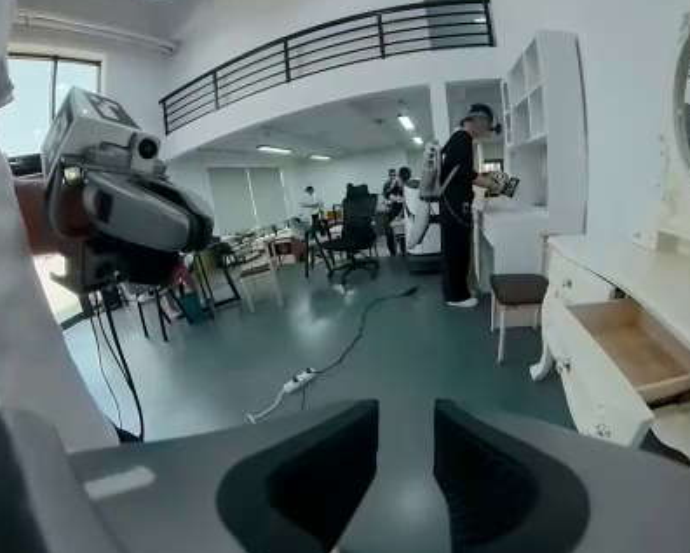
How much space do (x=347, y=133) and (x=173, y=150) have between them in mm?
3111

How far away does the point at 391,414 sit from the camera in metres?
1.202

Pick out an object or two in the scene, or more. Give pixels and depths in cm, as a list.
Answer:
- drawer (636, 349): 37.5 cm

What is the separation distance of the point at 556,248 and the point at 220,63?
16.304 feet

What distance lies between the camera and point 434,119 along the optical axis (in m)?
2.950

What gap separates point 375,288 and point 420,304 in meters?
0.604

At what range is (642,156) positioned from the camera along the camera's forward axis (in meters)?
0.600

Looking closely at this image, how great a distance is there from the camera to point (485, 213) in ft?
5.501

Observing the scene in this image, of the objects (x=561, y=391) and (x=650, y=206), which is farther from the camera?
(x=561, y=391)

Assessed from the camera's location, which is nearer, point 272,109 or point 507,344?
point 507,344

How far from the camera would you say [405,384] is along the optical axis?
4.485ft

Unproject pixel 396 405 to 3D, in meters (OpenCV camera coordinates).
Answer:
(0.241, 0.660, 1.249)

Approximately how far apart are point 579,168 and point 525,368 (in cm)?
125.1

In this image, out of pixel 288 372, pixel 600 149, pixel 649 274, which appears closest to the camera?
pixel 649 274

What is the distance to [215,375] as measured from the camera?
1.778 metres

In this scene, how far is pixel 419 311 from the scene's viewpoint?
2085mm

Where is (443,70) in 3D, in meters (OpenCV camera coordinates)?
(1.135, -2.683, 2.732)

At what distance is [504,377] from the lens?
3.958 ft
